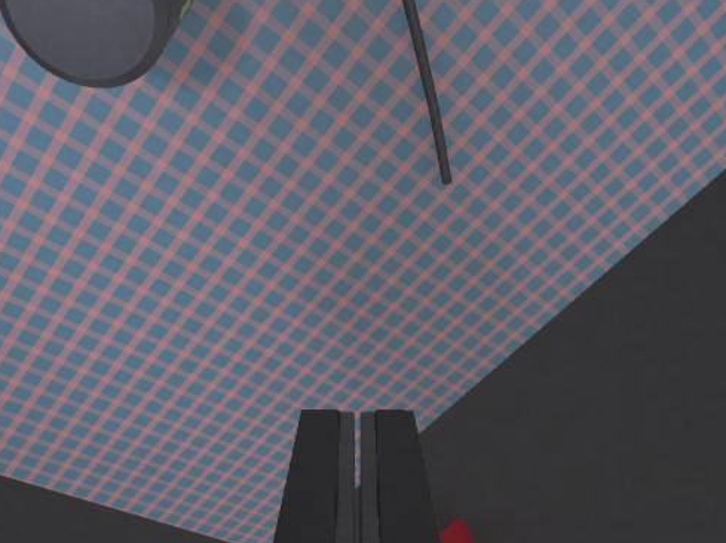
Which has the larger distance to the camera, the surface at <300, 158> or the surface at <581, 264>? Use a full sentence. Between the surface at <581, 264> and the surface at <300, 158>, the one that lies farther from the camera is the surface at <581, 264>.
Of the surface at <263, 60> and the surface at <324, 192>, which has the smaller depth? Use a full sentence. When the surface at <263, 60> and the surface at <324, 192> are compared by distance to the camera, the closer is the surface at <263, 60>.
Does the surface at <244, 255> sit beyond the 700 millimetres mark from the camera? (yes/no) No.
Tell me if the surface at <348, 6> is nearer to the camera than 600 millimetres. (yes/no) Yes.
